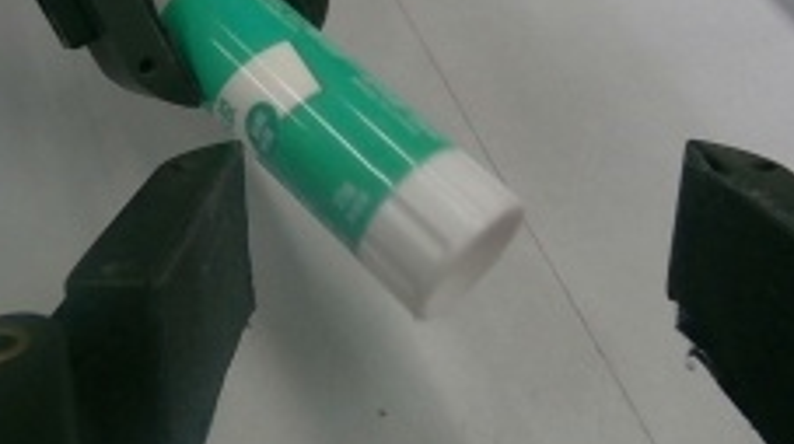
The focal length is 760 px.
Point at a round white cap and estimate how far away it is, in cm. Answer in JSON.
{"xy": [449, 215], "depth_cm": 11.5}
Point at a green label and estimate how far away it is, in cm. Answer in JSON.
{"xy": [341, 141], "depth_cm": 12.0}
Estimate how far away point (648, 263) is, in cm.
18.7
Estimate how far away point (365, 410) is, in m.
0.160
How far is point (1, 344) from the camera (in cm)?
6.4
